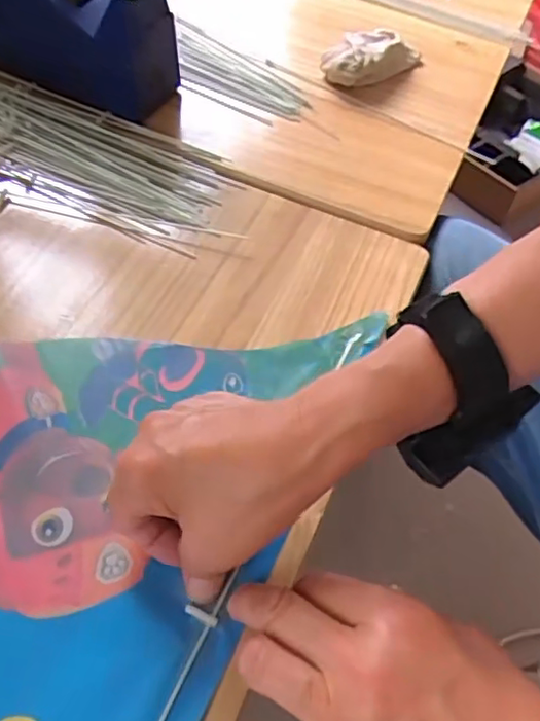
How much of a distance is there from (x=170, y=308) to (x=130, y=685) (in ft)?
0.75

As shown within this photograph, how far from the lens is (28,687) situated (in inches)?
11.83

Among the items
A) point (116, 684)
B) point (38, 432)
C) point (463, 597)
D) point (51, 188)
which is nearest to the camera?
point (116, 684)

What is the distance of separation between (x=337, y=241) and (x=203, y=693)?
30.6 centimetres

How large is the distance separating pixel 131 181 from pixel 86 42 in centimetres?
11.3

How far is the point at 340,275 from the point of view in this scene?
17.88 inches

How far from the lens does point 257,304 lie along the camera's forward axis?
0.44 m

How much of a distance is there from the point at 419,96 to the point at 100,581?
471 mm

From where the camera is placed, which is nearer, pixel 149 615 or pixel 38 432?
pixel 149 615

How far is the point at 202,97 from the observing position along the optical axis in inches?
21.82

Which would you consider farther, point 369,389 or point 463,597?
point 463,597

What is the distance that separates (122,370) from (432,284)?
0.752ft

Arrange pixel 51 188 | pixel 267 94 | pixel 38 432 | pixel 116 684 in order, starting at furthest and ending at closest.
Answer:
pixel 267 94, pixel 51 188, pixel 38 432, pixel 116 684

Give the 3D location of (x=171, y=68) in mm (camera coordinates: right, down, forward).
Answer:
(-81, -238, 522)

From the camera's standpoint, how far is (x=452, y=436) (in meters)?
0.31

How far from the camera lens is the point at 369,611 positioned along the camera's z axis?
0.863 ft

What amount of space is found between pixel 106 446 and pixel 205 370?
0.08m

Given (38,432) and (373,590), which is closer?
(373,590)

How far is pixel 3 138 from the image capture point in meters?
0.50

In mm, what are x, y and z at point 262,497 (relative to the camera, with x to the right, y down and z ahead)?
(-3, 56, 268)

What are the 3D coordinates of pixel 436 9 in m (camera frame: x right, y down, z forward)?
(0.167, -0.352, 0.654)

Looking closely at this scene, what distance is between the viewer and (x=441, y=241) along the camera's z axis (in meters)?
0.48

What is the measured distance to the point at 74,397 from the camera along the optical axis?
38.6 cm
